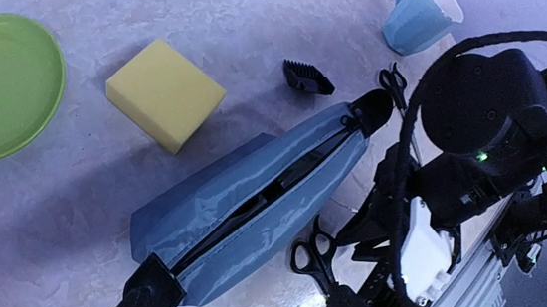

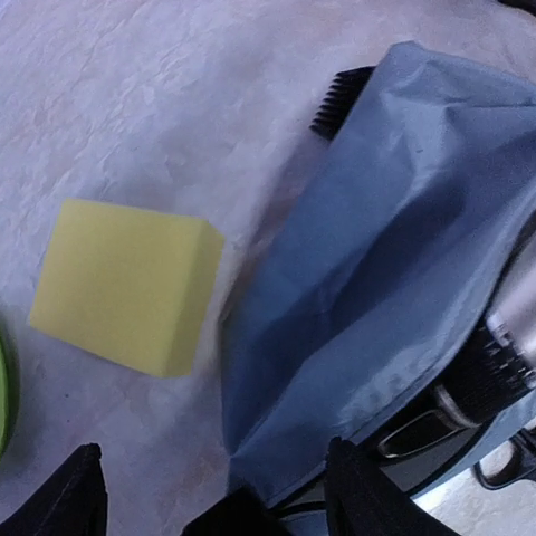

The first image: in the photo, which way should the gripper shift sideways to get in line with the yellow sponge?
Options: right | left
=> left
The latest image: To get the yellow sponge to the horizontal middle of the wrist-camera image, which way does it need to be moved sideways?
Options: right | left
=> right
